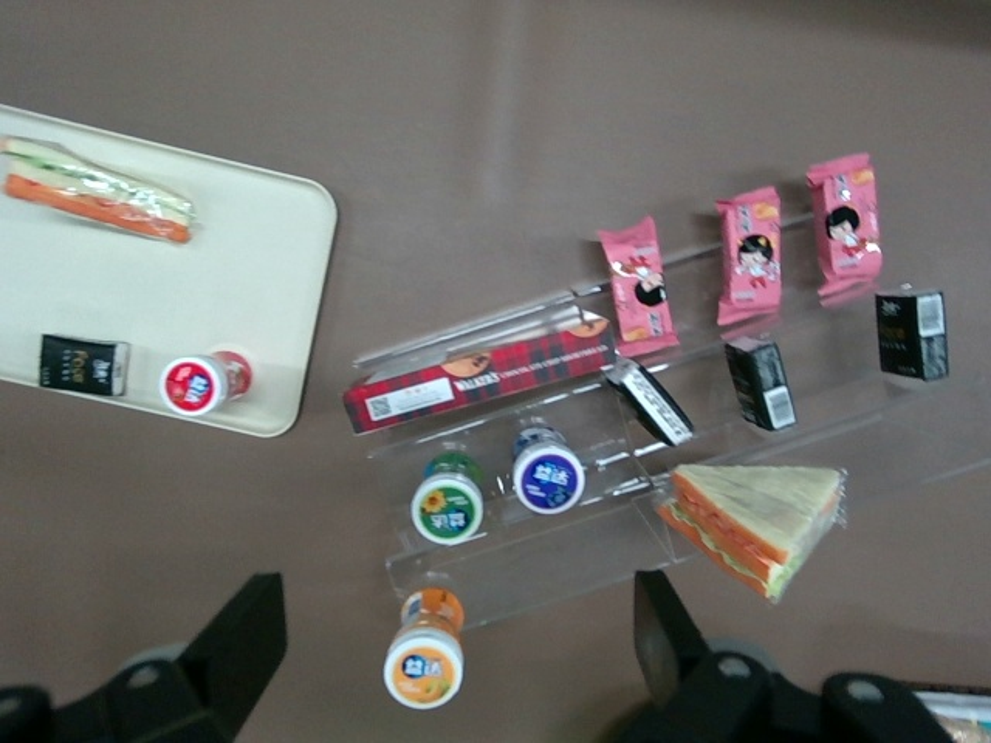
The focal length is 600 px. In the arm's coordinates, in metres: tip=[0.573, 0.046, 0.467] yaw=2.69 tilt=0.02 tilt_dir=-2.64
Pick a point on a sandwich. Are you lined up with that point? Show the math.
Sandwich: at (759, 519)
Where the gripper would land: (488, 387)
Offset right in the picture ≈ 0.187 m
Offset up in the picture ≈ -0.081 m
Picture right, in the arm's axes = (cos(yaw), sin(yaw)) = (cos(2.69), sin(2.69)) = (-0.900, 0.436)
Picture up, in the arm's axes = (-sin(yaw), cos(yaw)) = (-0.436, -0.900)
Move = offset right × picture right + offset up × picture up = 0.187 × (-0.900, 0.436) + (-0.081) × (-0.436, -0.900) = (-0.133, 0.154) m
Goal = tip + move = (0.573, 0.046) + (-0.133, 0.154) = (0.440, 0.200) m
Length of the move = √((-0.133)² + 0.154²) = 0.203 m
Lined up (within 0.02 m)? 0.203 ≥ 0.02, so no
